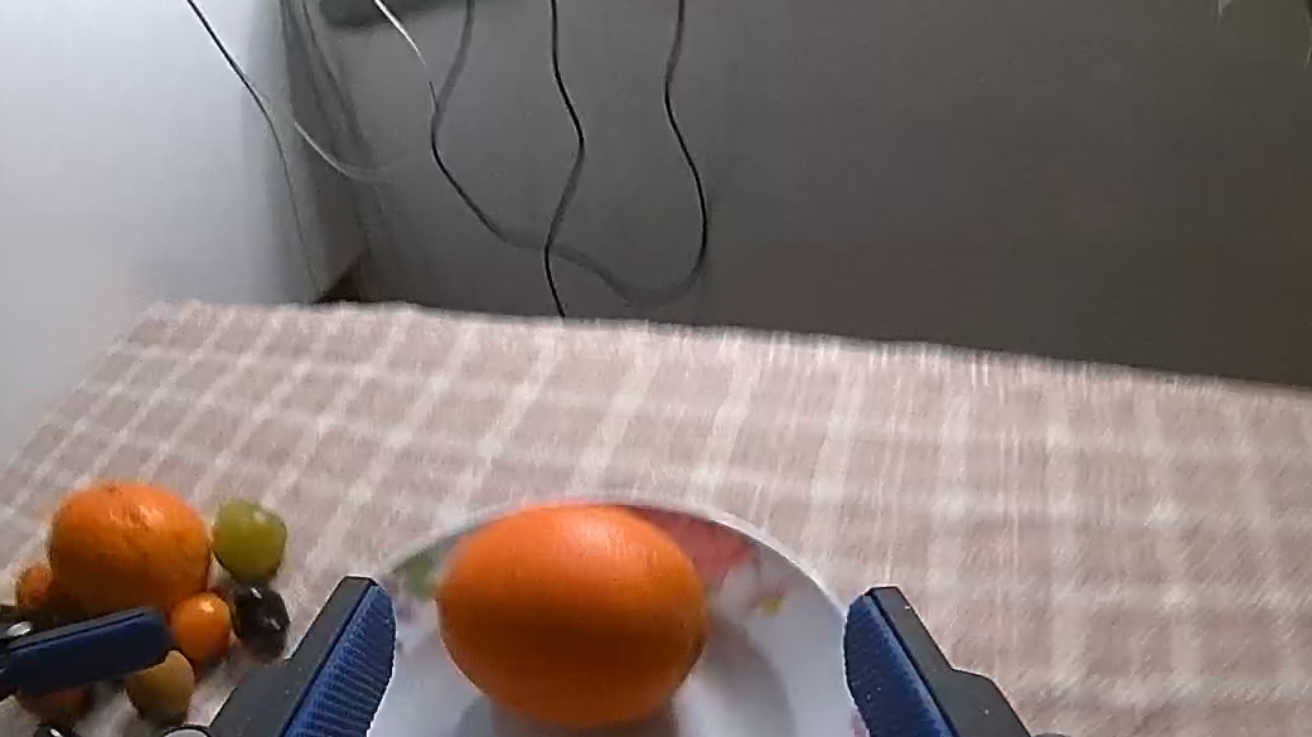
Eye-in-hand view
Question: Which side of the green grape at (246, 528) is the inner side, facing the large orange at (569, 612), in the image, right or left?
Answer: right

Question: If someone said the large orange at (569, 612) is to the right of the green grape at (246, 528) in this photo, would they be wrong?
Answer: no

